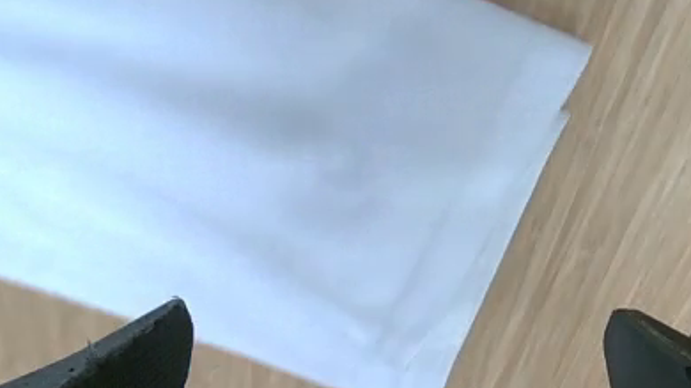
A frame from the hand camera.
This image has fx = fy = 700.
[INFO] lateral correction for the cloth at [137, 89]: left
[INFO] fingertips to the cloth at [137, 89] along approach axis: 13.2cm
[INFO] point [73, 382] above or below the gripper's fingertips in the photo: below
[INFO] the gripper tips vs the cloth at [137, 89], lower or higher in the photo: lower
